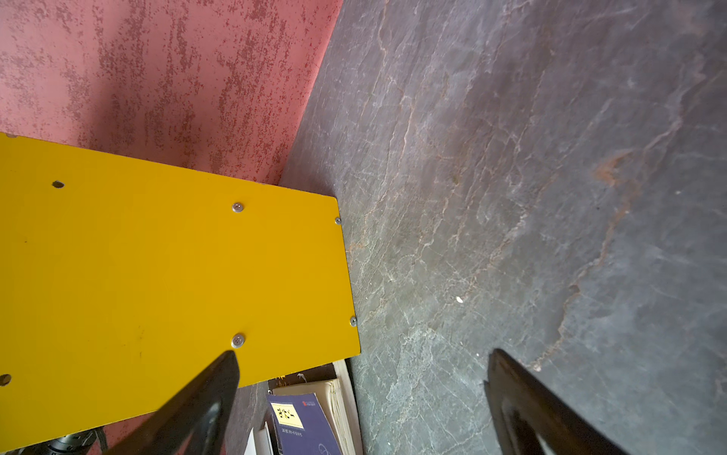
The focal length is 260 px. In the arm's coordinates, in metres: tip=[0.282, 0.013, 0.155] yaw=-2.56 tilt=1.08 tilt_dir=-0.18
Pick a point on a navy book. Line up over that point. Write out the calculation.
Navy book: pixel (304, 430)
Going straight down, the gripper lands at: (522, 322)
Error right in the picture ≈ -0.248 m
Error up in the picture ≈ -0.149 m
Picture right, in the arm's axes = (cos(yaw), sin(yaw)) = (cos(-2.56), sin(-2.56)) = (-0.836, -0.549)
Picture up, in the arm's axes = (-sin(yaw), cos(yaw)) = (0.549, -0.836)
Move = error right × picture right + error up × picture up = -0.248 × (-0.836, -0.549) + (-0.149) × (0.549, -0.836) = (0.126, 0.261) m
Target = tip + move = (0.282, 0.013) + (0.126, 0.261) = (0.408, 0.274) m
Distance to move = √(0.126² + 0.261²) = 0.290 m
Lined up already (within 0.02 m)? 0.290 ≥ 0.02, so no
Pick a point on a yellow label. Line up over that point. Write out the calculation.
Yellow label: pixel (286, 413)
Going straight down, the gripper lands at: (522, 322)
Error right in the picture ≈ -0.288 m
Error up in the picture ≈ -0.143 m
Picture right, in the arm's axes = (cos(yaw), sin(yaw)) = (cos(-2.56), sin(-2.56)) = (-0.836, -0.549)
Picture up, in the arm's axes = (-sin(yaw), cos(yaw)) = (0.549, -0.836)
Move = error right × picture right + error up × picture up = -0.288 × (-0.836, -0.549) + (-0.143) × (0.549, -0.836) = (0.162, 0.278) m
Target = tip + move = (0.282, 0.013) + (0.162, 0.278) = (0.444, 0.291) m
Distance to move = √(0.162² + 0.278²) = 0.322 m
Lined up already (within 0.02 m)? 0.322 ≥ 0.02, so no
